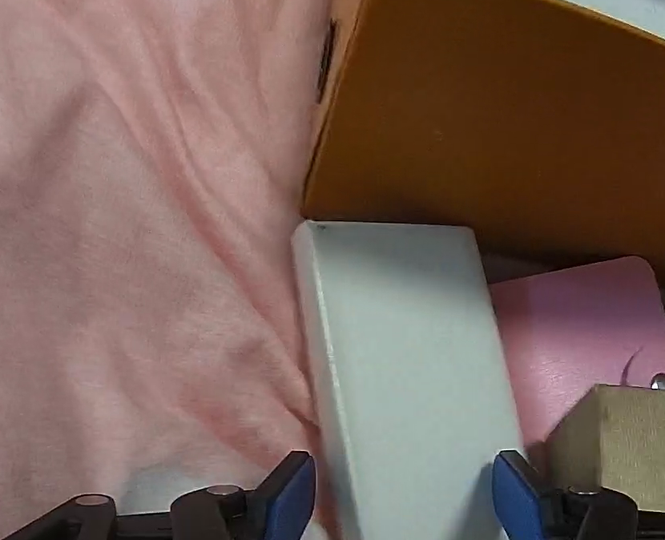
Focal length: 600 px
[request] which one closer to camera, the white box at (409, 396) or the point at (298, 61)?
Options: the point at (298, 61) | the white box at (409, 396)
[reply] the white box at (409, 396)
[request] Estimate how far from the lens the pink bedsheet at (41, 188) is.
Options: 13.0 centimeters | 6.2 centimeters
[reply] 13.0 centimeters
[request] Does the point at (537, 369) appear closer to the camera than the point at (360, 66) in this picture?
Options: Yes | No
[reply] No
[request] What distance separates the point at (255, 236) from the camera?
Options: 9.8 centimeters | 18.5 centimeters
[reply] 18.5 centimeters
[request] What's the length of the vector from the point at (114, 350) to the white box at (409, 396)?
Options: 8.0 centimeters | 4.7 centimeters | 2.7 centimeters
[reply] 8.0 centimeters
